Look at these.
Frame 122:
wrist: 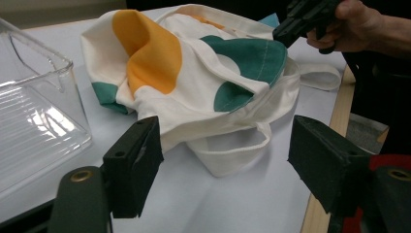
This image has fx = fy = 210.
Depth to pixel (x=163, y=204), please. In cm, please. 16.3
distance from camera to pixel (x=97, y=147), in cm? 19.6
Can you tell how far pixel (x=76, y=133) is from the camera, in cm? 19.8
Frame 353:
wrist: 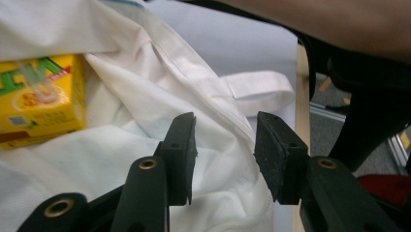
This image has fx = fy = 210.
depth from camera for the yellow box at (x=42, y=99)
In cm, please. 17.3
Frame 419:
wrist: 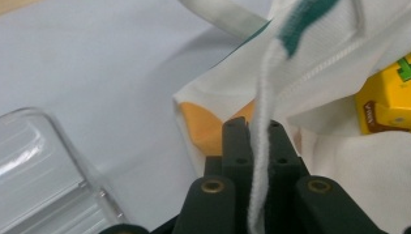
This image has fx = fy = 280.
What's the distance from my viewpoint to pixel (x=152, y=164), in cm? 18.5
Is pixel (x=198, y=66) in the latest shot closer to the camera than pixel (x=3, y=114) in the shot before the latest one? No.
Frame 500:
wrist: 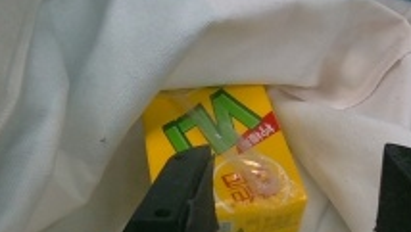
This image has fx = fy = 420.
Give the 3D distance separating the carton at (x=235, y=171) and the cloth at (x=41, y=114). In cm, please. 8.0
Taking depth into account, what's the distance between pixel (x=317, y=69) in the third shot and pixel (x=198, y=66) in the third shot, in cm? 12.1
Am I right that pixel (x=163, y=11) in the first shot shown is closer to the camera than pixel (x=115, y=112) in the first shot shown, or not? No.
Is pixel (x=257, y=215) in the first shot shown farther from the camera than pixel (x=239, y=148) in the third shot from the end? No.
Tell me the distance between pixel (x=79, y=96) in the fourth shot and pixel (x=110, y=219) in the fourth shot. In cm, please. 6.3
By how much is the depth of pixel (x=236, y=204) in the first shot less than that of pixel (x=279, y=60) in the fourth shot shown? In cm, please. 5.0
